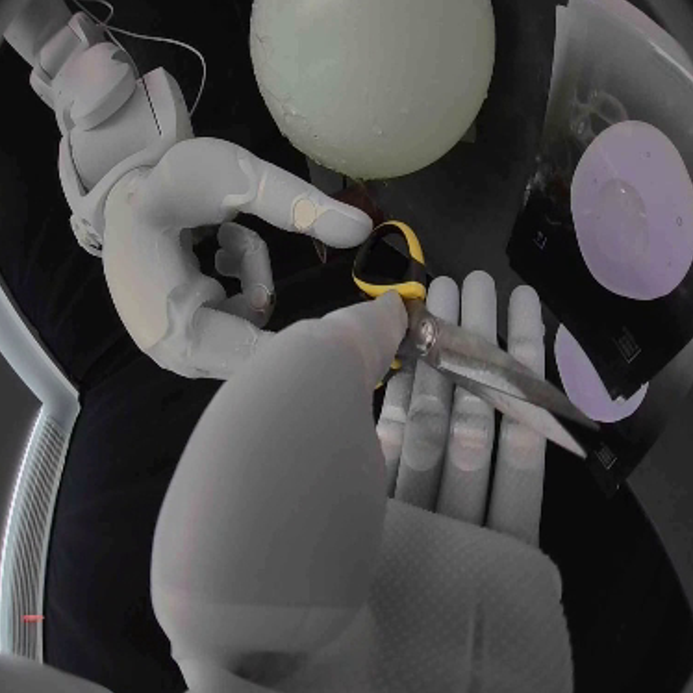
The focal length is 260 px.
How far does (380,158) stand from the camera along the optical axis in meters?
0.142

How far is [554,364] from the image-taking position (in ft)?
0.586

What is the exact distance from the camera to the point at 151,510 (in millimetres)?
518

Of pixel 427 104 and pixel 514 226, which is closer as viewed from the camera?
pixel 427 104

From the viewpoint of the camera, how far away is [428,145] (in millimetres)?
134

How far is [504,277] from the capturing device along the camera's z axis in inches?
8.40

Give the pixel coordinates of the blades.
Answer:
[495, 380]

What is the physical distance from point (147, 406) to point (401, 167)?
103.3 centimetres

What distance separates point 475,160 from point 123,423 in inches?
47.29

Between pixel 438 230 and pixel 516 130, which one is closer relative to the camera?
pixel 516 130

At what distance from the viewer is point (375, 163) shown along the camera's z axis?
14.8 centimetres

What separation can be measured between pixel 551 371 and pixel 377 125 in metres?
0.215

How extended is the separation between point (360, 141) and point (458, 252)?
0.580 ft

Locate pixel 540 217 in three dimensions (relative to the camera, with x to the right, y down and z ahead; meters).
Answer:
(0.144, -0.080, 0.149)

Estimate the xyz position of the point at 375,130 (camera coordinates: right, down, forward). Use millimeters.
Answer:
(16, -98, 124)

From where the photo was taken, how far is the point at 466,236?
24.4 cm

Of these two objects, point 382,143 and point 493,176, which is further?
point 493,176

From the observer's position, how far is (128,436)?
0.697m
